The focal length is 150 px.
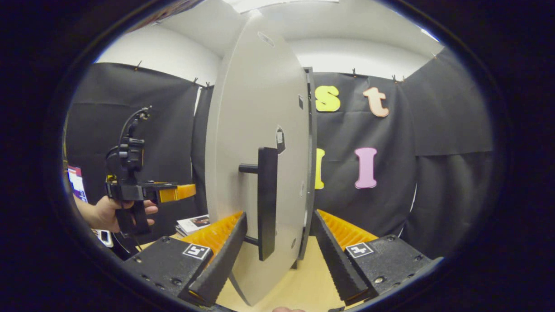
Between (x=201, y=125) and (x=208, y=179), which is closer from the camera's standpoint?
(x=208, y=179)

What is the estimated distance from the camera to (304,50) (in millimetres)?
1017

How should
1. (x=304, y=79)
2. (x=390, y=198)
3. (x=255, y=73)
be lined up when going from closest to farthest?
(x=255, y=73) < (x=304, y=79) < (x=390, y=198)

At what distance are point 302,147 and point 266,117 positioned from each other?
0.199 m

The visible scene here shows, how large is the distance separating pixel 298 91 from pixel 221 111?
1.020 ft

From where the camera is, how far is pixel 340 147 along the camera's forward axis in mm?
803

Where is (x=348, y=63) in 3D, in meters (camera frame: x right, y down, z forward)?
(0.602, -0.883, 0.867)

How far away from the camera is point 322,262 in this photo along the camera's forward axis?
0.504 m

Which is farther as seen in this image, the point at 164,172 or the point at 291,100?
the point at 164,172

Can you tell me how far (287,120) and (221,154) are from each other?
19.8 centimetres

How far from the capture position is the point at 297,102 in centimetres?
36.8

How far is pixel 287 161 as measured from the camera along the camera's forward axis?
0.998 ft

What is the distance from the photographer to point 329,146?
2.705 feet

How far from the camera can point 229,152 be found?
154 millimetres

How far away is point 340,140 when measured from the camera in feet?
2.659

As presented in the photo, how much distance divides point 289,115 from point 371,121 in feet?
2.435

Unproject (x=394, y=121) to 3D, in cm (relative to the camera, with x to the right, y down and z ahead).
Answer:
(77.9, -26.0, 70.4)
